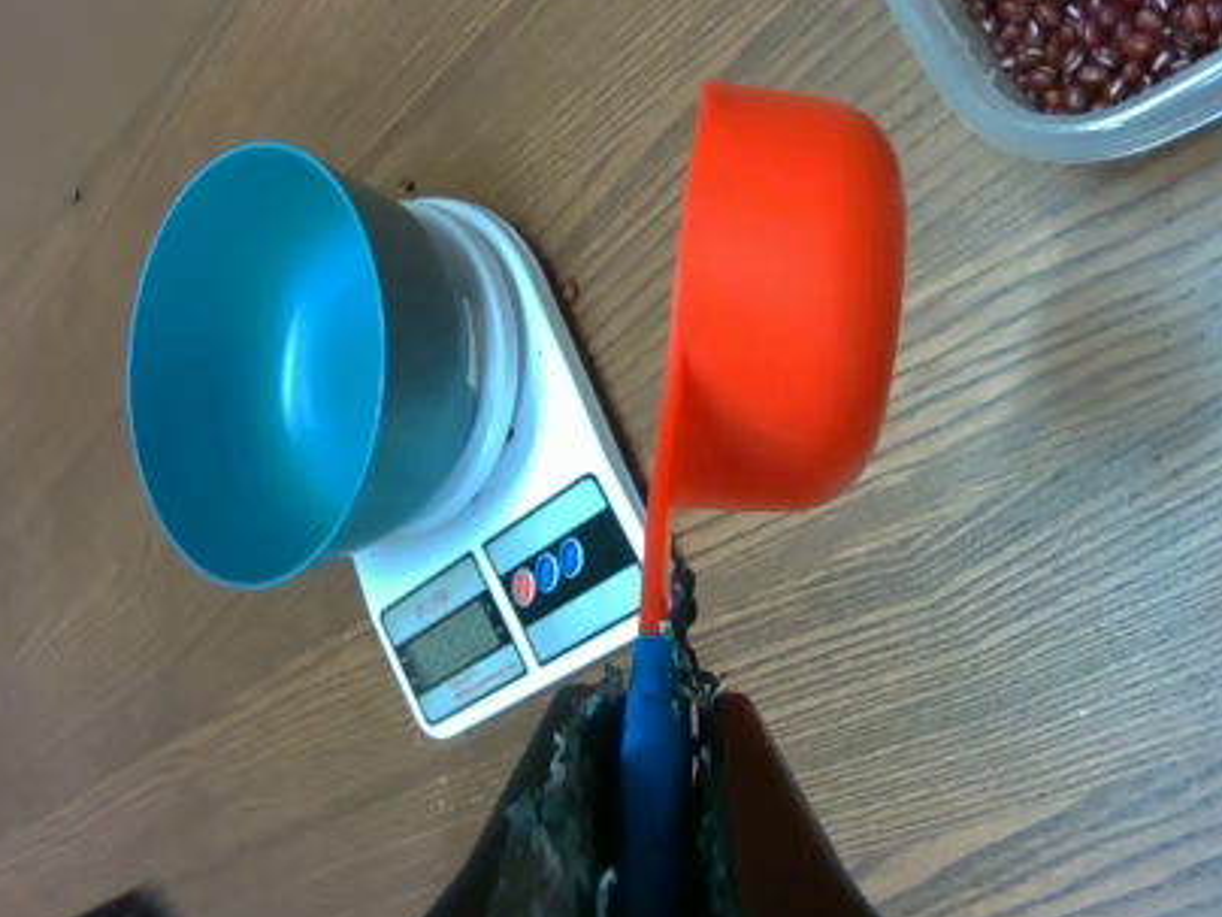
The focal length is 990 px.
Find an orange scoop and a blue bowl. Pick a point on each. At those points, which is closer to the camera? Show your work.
Orange scoop: pixel (797, 219), depth ≈ 11.7 cm
Blue bowl: pixel (300, 337), depth ≈ 44.2 cm
Comparison: 11.7 < 44.2
Closer: orange scoop
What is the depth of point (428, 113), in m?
0.470
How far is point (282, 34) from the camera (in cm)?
53.8
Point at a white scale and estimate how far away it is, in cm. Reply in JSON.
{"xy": [500, 579], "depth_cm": 40.1}
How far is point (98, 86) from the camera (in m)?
0.596
